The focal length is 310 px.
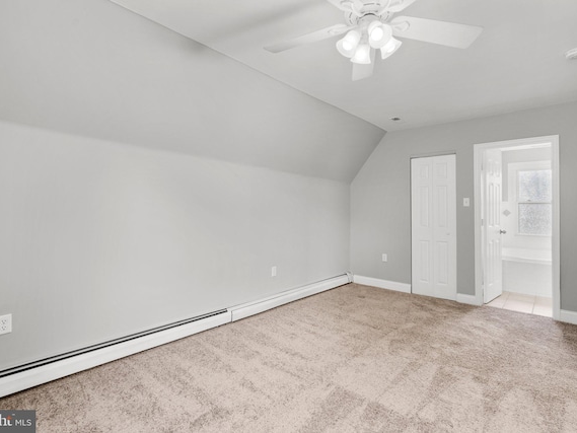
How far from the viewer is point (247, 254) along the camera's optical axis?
3.69m

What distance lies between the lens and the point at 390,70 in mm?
2718

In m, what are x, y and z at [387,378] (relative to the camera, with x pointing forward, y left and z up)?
(2.26, -0.74, -1.20)

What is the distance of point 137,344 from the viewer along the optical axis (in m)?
2.62

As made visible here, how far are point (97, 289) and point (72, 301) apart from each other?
0.18 meters

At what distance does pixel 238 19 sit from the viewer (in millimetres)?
2057

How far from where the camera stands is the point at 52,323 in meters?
2.25

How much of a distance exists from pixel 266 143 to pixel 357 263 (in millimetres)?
2706

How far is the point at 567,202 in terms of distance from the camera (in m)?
3.42

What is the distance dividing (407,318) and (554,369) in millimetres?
1329

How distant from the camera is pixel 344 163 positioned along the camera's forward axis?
4788mm

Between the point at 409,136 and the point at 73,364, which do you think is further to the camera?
the point at 409,136

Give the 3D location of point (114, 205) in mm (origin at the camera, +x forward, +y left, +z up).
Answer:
(2559, 1443, 92)

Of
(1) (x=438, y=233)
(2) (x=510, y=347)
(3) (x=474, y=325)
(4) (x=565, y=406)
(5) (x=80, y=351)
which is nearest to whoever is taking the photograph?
(4) (x=565, y=406)

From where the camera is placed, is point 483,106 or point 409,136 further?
point 409,136

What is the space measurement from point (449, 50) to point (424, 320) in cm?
271

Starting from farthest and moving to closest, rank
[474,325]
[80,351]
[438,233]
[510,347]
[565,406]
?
1. [438,233]
2. [474,325]
3. [510,347]
4. [80,351]
5. [565,406]

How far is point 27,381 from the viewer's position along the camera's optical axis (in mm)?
2067

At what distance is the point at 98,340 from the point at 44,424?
773 mm

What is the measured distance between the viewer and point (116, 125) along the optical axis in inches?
97.1

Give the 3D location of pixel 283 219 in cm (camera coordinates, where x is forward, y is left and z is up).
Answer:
(414, 6, -4)

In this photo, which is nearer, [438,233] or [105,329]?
[105,329]

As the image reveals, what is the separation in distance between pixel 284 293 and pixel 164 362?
74.5 inches
